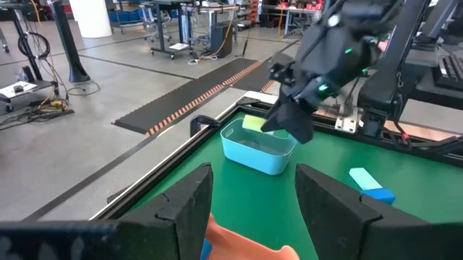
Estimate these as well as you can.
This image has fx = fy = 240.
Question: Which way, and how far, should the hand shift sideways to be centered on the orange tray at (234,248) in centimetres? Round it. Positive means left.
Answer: 1

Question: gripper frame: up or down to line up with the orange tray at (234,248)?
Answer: down

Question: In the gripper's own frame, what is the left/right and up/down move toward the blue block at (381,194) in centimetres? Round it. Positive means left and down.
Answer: [-26, 20]

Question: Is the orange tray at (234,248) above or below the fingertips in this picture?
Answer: below

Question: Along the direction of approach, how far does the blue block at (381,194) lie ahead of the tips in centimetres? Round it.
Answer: 27

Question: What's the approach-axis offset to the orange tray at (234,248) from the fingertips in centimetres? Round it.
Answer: 15

